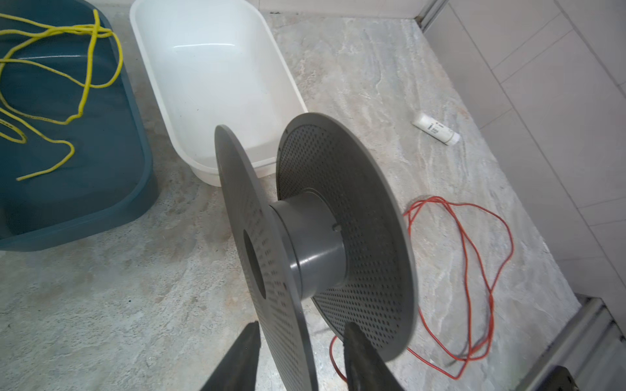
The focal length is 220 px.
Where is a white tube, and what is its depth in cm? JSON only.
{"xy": [424, 123], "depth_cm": 42.4}
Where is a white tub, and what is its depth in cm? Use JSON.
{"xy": [218, 72], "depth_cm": 33.4}
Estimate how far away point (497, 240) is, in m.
0.42
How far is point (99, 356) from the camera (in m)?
0.21
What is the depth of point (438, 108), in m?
0.48
